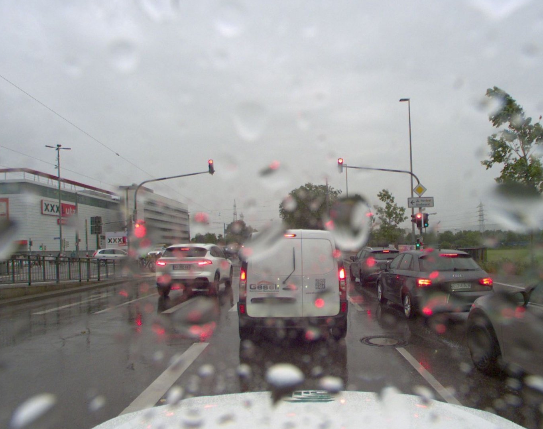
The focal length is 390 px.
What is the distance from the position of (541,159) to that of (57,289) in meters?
20.1

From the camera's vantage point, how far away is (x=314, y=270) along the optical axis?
583 centimetres

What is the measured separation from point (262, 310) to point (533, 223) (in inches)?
593

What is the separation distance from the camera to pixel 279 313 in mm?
5759

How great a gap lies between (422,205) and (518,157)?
6613 millimetres

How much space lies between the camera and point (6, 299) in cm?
1122

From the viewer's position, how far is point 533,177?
1537cm

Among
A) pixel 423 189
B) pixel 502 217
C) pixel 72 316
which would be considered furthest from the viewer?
pixel 423 189

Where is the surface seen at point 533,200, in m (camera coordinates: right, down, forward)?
(11.26, -0.59, 15.90)

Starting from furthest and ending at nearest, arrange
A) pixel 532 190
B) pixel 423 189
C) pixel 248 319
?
pixel 423 189, pixel 532 190, pixel 248 319

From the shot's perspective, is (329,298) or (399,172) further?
(399,172)

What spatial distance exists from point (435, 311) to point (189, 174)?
753 inches

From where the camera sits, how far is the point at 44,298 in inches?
482

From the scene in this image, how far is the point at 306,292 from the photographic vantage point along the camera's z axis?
5796mm

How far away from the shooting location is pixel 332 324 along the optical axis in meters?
5.68

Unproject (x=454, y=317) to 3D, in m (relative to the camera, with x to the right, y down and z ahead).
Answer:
(3.41, 1.89, 6.83)

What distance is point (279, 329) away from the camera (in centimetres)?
565

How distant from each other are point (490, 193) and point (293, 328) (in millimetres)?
19791

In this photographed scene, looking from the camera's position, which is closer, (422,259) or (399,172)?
(422,259)

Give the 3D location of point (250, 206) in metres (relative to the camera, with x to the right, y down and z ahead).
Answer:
(-0.29, -0.11, 5.96)

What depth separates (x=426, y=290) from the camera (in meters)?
7.13

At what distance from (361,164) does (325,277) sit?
18572mm

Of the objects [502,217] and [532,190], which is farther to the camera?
[502,217]
